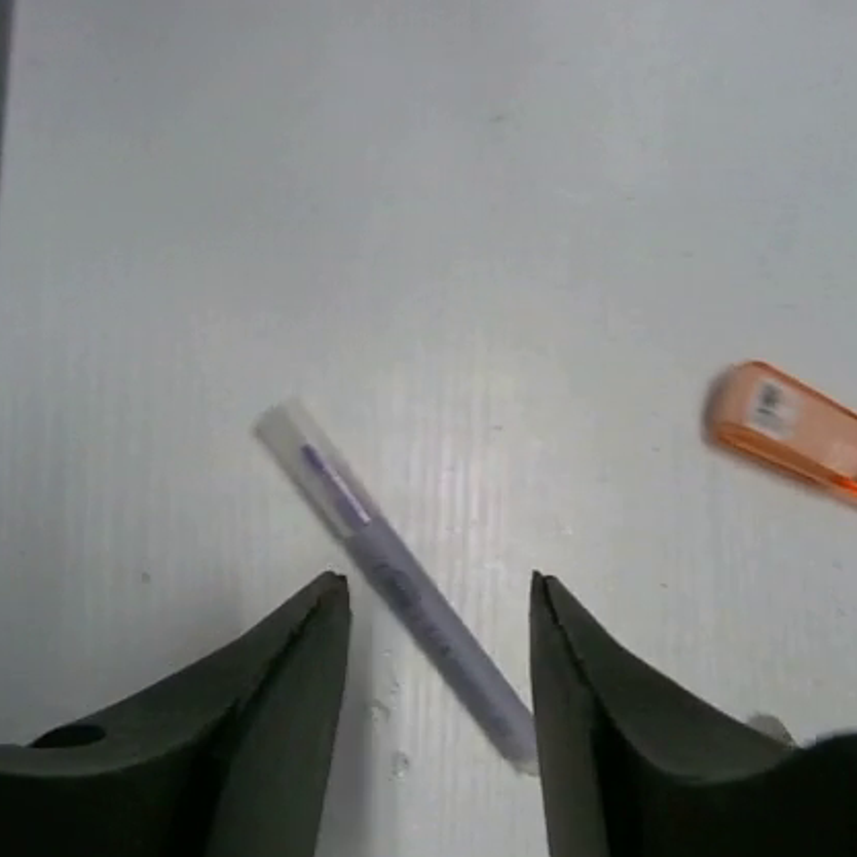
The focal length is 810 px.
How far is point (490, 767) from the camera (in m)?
0.217
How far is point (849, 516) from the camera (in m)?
0.257
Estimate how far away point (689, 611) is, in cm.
23.9
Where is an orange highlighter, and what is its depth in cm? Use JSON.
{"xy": [765, 416], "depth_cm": 23.9}
